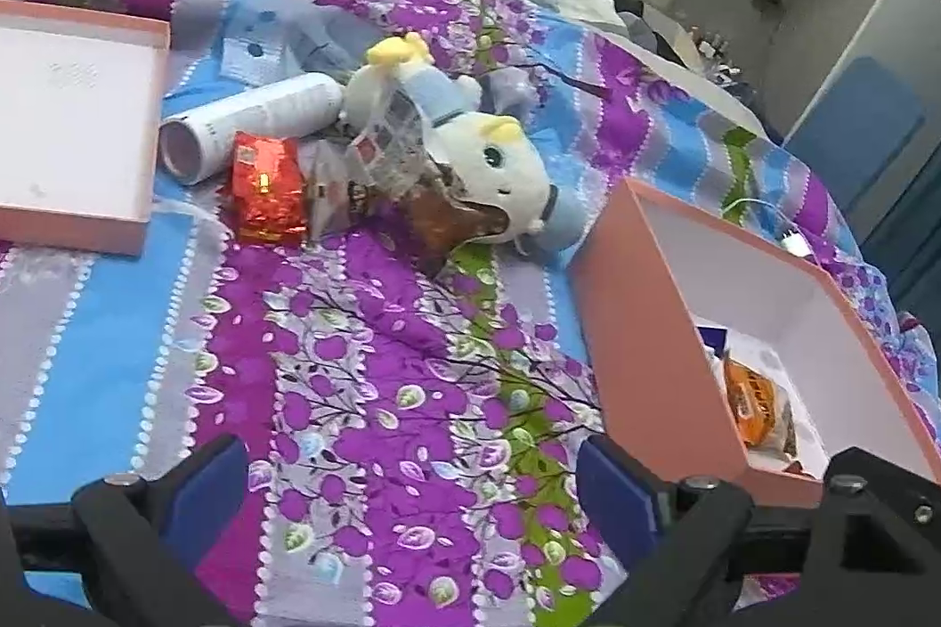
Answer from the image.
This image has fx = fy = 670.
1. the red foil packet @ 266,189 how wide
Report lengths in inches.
2.5 in
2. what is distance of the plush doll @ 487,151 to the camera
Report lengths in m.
0.577 m
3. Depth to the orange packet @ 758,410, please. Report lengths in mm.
541 mm
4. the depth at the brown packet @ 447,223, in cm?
53.3 cm
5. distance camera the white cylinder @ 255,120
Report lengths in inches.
21.7 in
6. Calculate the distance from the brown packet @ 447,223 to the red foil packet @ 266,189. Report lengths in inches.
5.8 in
